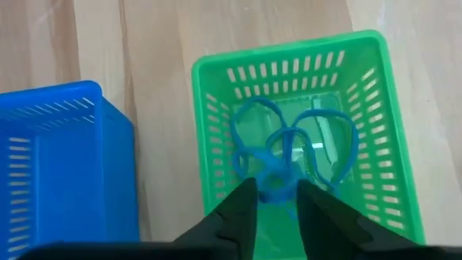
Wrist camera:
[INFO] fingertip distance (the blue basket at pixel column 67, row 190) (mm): 196
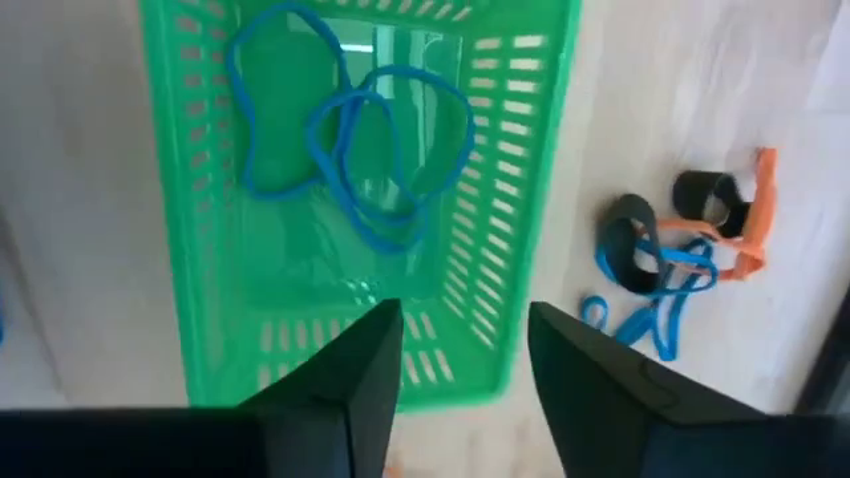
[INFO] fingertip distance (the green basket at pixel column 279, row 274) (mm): 104
